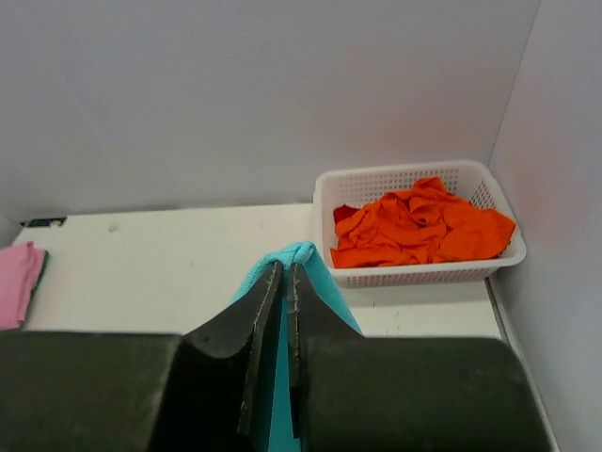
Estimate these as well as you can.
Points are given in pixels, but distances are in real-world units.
Say how far the point at (359,38) is from the point at (507,111).
30.4 cm.
Estimate the distance from the camera to the point at (176,16).
58.7 cm.
Measured from the camera, is the point at (93,277) farther than the point at (363,259)? Answer yes or no.
Yes.
What's the length of the vector from the point at (439,236) to the point at (526,367)?
26.1 cm.
